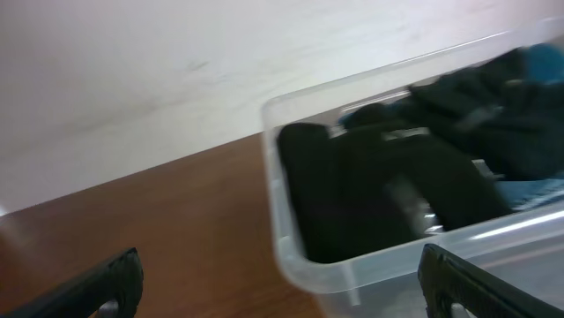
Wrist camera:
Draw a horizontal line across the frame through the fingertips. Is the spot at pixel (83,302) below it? yes
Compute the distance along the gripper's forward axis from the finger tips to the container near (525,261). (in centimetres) 4.4 cm
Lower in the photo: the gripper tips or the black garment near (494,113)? the gripper tips
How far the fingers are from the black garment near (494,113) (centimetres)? 24.4 cm
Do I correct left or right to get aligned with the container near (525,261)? right
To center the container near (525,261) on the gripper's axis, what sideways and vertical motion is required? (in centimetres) right by 13.3 cm; down by 4.5 cm
